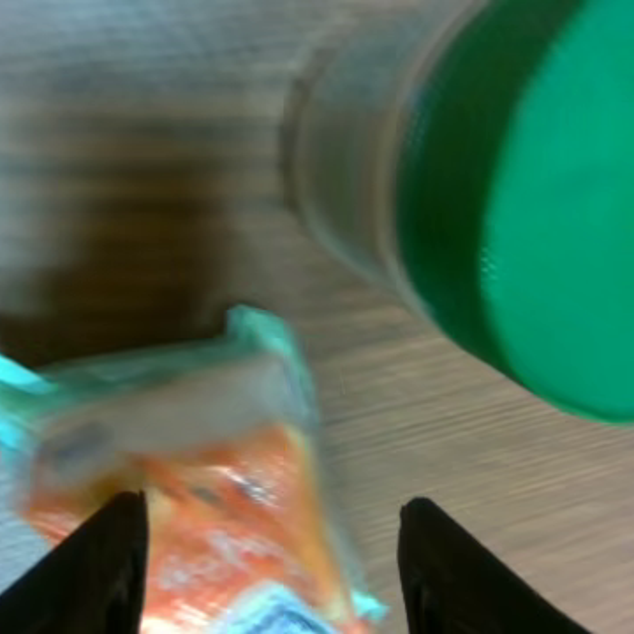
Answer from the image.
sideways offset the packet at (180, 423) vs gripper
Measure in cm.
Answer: left 1.8 centimeters
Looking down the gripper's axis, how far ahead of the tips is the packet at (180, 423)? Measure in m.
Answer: 0.015 meters
